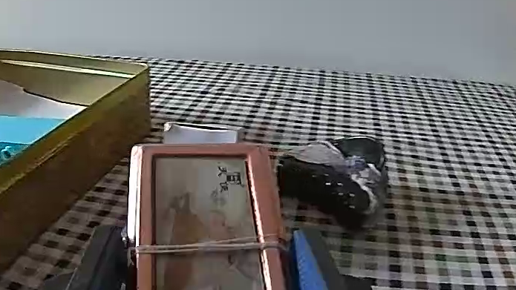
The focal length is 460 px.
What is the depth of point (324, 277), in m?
0.09
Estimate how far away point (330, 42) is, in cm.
52.0
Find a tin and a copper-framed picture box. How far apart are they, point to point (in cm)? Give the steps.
Tin: pixel (21, 196), depth: about 21.3 cm
Copper-framed picture box: pixel (210, 262), depth: about 10.8 cm
Offset in the image plane: about 9.3 cm
Depth offset = 21.3 - 10.8 = 10.5 cm
Straight-line distance = sqrt(offset in the image plane^2 + depth offset^2) = sqrt(9.3^2 + 10.5^2) = 14.0 cm
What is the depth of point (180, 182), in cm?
12.6
